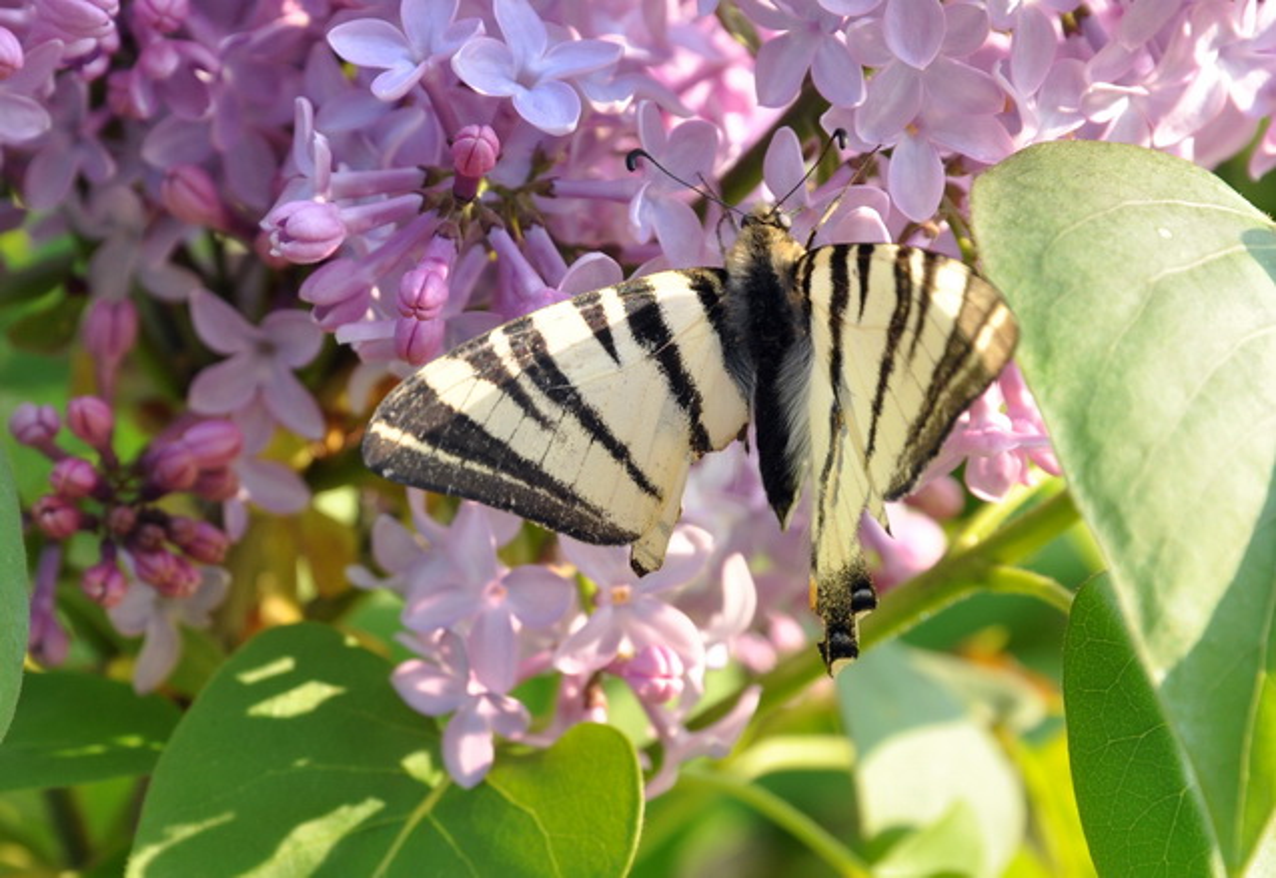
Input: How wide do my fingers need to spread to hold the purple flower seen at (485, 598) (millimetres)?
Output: Somewhere near 14 mm.
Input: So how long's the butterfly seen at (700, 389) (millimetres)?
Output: It comes to about 59 mm.
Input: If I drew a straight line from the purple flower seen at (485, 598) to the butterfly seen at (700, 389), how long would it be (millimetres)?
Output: Best guess: 32 mm.
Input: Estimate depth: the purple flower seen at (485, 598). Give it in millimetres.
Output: Approximately 254 mm.
